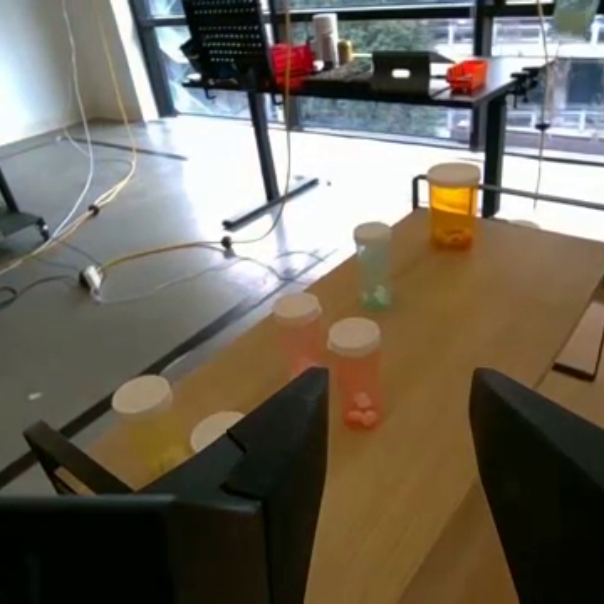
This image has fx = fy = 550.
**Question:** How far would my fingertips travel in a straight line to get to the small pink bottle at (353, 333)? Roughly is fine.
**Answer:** 19 cm

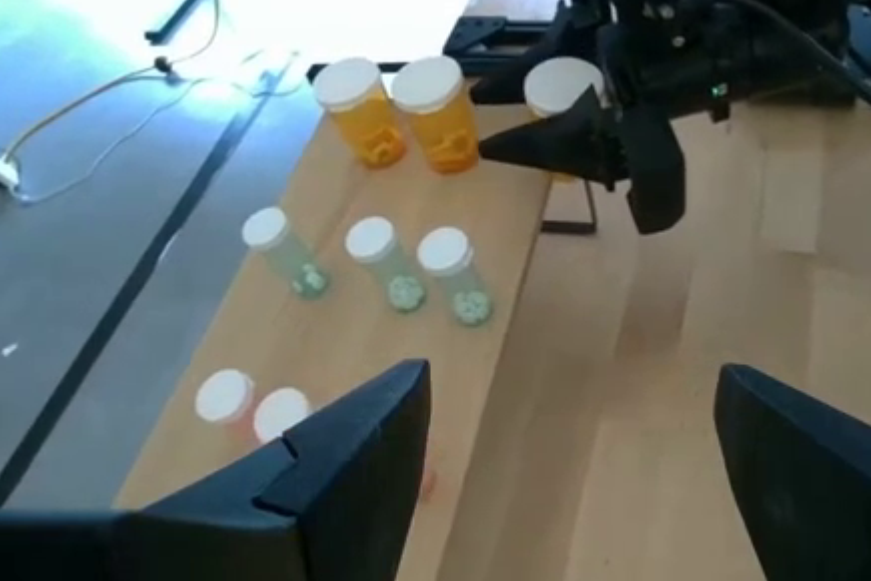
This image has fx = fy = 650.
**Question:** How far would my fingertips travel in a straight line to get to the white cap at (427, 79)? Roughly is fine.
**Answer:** 35 cm

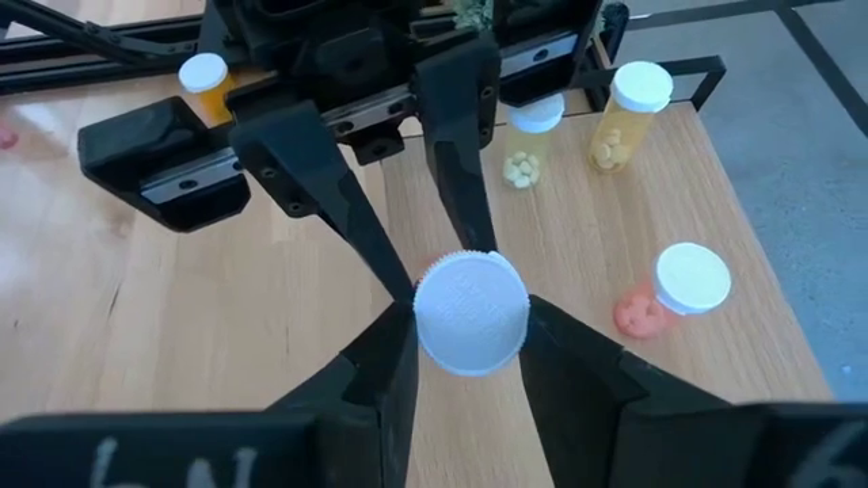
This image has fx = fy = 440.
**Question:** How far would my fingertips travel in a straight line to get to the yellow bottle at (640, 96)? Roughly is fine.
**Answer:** 16 cm

